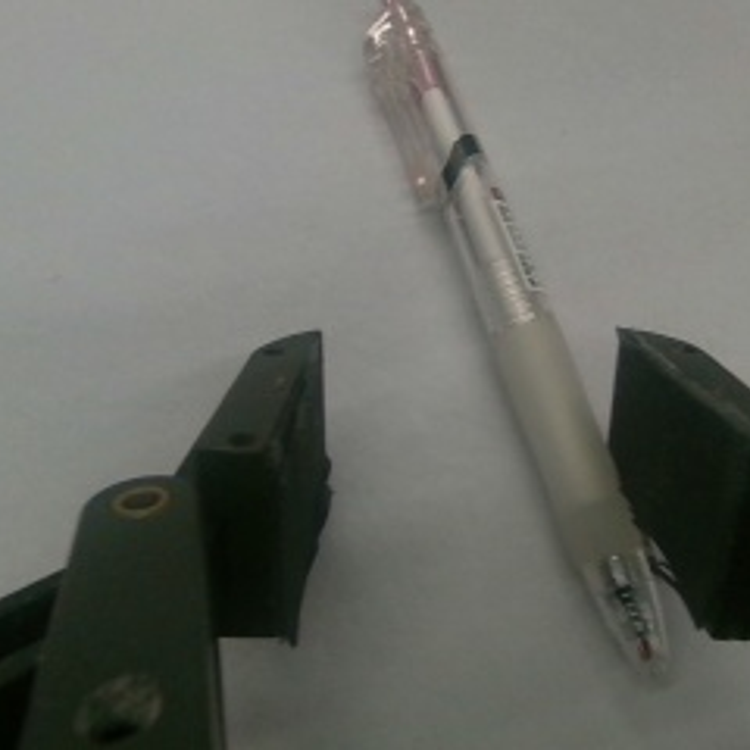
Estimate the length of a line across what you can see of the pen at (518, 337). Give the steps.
Physical size ≈ 1.1 cm
Endpoints: (492, 349), (555, 322)
Size in the image = √((555 - 492)² + (349 - 322)²) = 69 px
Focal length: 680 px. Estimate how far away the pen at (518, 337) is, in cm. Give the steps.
Distance = focal length · physical size / size in the image = 680 · 1.1 / 69 = 10.8 cm
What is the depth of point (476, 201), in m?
0.122
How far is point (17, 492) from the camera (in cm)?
10.5
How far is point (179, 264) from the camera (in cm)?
12.6
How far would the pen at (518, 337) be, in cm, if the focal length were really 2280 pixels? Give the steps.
Distance = focal length · physical size / size in the image = 2280 · 1.1 / 69 = 36.3 cm
